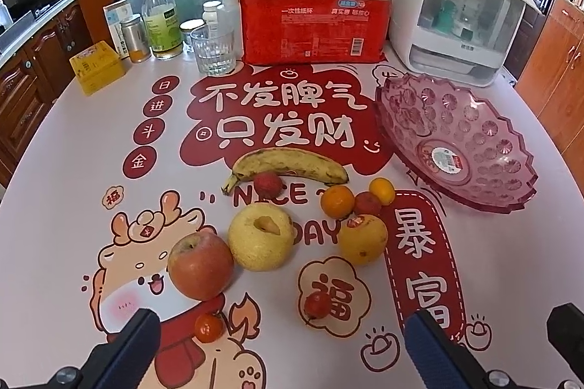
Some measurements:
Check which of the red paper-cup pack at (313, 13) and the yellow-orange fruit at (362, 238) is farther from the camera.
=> The red paper-cup pack.
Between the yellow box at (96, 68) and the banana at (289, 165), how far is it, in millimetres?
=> 493 mm.
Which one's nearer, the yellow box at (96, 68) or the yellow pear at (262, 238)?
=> The yellow pear.
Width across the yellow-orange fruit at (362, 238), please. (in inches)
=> 2.1 in.
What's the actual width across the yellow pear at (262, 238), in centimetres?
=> 6.7 cm.
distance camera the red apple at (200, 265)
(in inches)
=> 11.1 in.
